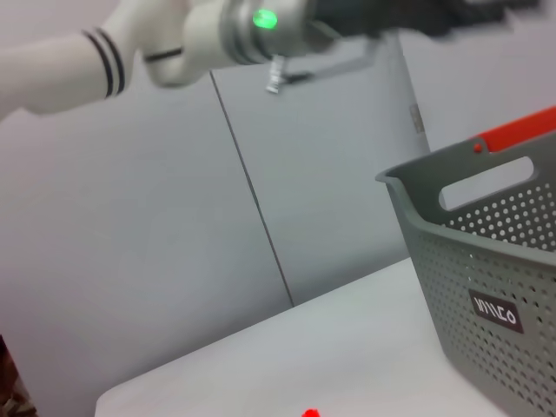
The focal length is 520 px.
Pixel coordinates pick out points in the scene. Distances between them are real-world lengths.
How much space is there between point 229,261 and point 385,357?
0.335 metres

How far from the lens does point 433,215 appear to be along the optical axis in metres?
0.537

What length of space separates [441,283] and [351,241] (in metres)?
0.431

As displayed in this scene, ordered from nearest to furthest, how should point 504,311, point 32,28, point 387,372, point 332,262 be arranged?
1. point 504,311
2. point 387,372
3. point 32,28
4. point 332,262

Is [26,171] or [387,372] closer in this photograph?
[387,372]

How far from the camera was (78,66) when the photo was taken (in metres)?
0.449

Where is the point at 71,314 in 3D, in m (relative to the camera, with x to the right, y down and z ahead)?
(-0.310, 0.154, 0.778)

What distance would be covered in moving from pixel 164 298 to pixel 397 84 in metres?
0.492

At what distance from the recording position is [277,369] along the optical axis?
0.631 m

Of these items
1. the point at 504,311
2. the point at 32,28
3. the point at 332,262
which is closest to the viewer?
the point at 504,311

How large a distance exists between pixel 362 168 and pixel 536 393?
0.533m

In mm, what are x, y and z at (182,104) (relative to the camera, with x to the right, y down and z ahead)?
(-148, -157, 781)

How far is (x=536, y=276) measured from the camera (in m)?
0.305

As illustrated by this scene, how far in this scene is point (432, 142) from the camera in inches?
31.93

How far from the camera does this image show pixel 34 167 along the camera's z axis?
74.2 cm

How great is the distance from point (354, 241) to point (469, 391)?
0.424 m

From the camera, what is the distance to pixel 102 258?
0.779 meters

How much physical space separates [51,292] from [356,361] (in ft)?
1.500

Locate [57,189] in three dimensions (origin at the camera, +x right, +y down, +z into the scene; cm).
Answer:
(-32.0, -2.9, 75.3)

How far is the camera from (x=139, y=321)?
805mm

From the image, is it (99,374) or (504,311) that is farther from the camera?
(99,374)

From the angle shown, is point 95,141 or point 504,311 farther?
point 95,141

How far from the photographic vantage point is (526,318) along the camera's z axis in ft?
1.093
